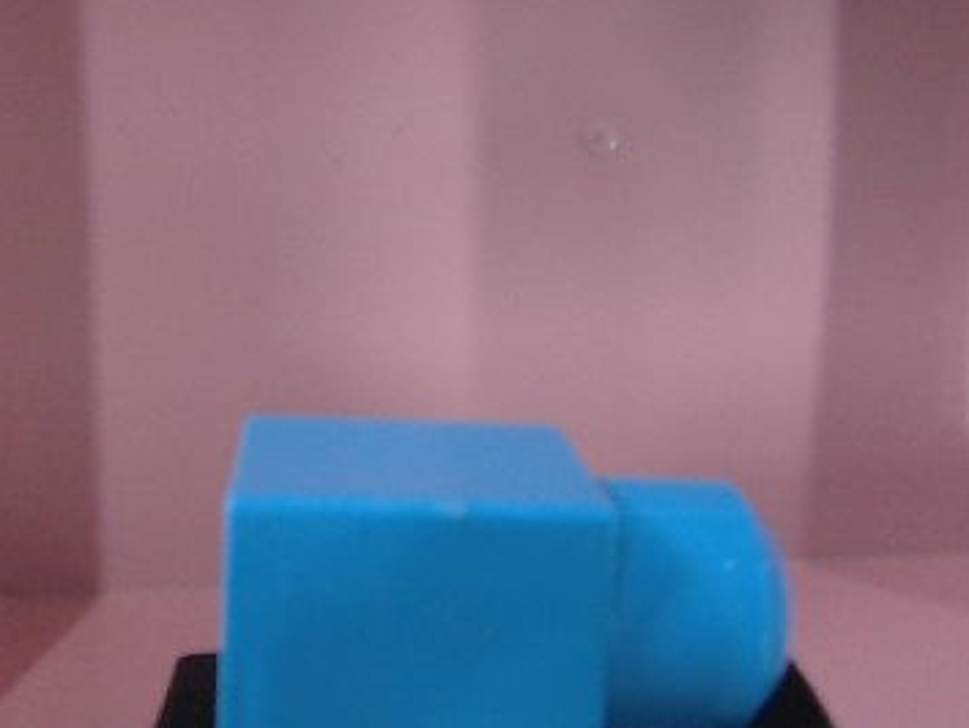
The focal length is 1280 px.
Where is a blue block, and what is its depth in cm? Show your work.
Location: (420, 565)
Endpoints: (223, 660), (603, 675)
Size in the image = √((603 - 223)² + (675 - 660)²) = 380 px
True size ≈ 3.9 cm
Depth = focal length · true size / size in the image = 1280 · 3.9 / 380 = 13.1 cm
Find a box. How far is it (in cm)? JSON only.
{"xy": [669, 28], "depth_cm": 33.0}
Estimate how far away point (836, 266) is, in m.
0.347
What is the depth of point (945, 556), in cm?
36.5
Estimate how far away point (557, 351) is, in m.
0.340
